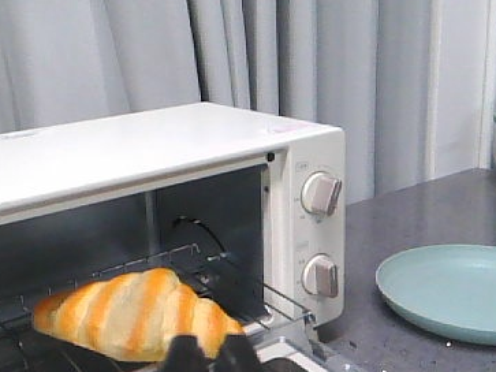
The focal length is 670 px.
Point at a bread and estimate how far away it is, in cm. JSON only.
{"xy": [129, 317], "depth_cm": 45.5}
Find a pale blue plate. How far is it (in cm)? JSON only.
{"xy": [469, 293], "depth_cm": 68.6}
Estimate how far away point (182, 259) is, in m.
0.655
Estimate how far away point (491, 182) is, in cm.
104.8
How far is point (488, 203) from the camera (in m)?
0.956
